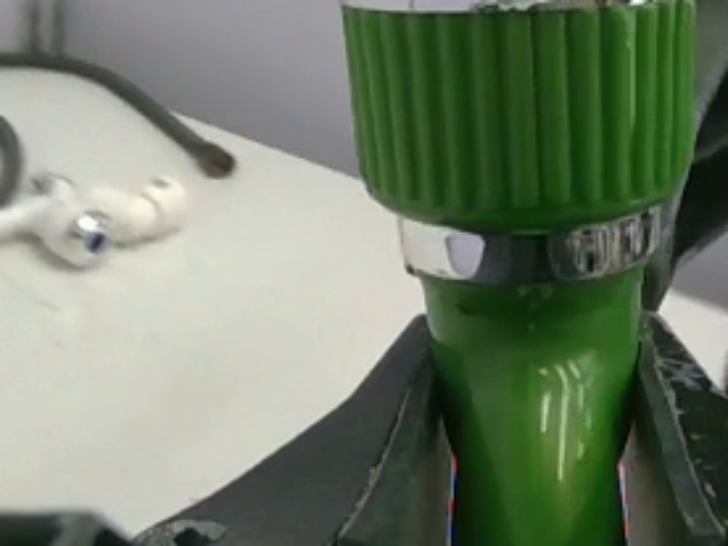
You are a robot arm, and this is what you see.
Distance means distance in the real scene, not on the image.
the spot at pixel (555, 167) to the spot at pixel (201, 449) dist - 515 mm
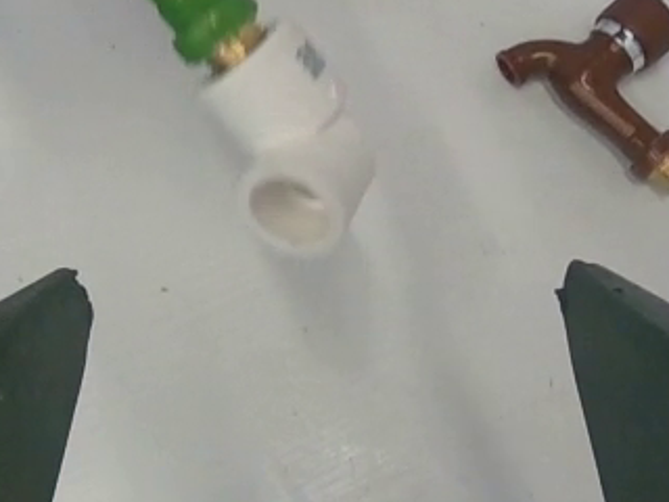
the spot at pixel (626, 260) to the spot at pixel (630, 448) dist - 276 mm
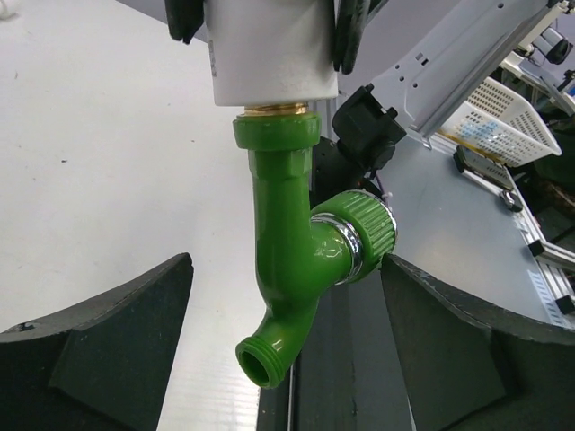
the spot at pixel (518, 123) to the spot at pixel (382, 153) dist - 755 mm
